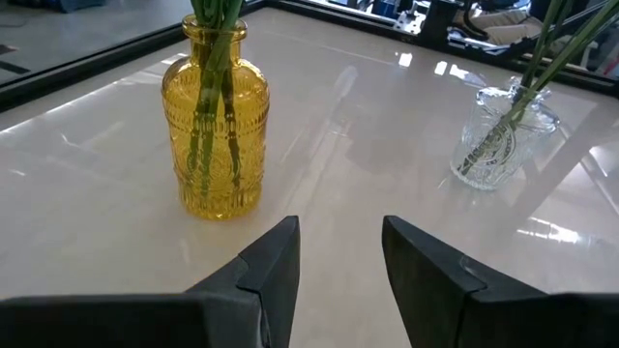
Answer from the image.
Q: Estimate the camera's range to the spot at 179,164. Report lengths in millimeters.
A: 210
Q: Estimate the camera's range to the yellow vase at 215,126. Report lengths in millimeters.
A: 187
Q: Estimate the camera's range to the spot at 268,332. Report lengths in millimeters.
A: 64
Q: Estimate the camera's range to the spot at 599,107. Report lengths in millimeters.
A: 532
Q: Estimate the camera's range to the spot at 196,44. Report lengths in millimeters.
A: 167
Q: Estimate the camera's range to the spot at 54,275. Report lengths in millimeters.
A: 182
